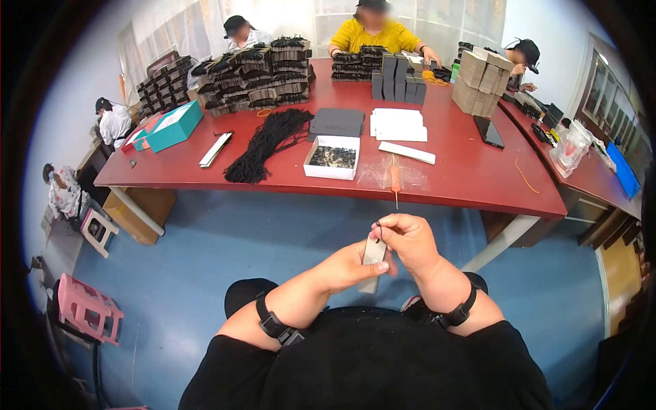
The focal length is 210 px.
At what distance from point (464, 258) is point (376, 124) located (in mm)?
1015

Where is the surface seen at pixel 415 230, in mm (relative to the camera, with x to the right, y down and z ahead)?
(113, 26, 301)

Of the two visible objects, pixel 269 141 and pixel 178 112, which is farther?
pixel 178 112

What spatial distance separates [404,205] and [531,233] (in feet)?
2.751

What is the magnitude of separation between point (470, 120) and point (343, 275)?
0.636 metres

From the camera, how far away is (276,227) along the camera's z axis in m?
1.175

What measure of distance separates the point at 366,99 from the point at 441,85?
0.360 m

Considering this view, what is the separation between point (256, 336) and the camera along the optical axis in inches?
11.02

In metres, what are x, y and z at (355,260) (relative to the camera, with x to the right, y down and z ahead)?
(0.024, 0.075, 0.331)

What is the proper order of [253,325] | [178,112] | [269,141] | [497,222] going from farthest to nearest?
1. [497,222]
2. [178,112]
3. [269,141]
4. [253,325]

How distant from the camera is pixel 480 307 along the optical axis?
286 millimetres

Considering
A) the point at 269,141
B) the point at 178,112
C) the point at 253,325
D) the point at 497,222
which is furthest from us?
the point at 497,222

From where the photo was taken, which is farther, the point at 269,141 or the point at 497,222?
the point at 497,222

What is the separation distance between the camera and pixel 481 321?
10.93 inches

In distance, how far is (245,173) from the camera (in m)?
0.400

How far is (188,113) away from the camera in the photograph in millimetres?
534

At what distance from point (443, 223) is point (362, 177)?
1.061 metres

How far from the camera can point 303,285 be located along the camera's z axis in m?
0.313

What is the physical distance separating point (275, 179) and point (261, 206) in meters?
0.941

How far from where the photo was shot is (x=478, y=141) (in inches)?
18.55

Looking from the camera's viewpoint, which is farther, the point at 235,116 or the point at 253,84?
the point at 235,116

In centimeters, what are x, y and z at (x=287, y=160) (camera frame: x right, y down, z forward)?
(-11.7, -11.6, 44.5)

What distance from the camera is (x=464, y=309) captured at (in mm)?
283
